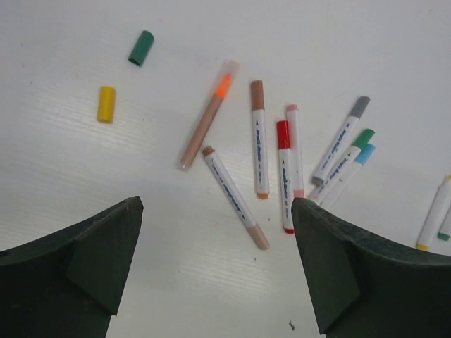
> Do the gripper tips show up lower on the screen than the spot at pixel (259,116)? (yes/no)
Yes
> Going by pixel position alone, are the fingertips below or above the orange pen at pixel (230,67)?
Below
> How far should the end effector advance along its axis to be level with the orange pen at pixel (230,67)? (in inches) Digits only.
7
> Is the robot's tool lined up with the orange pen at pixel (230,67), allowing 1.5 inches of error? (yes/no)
Yes
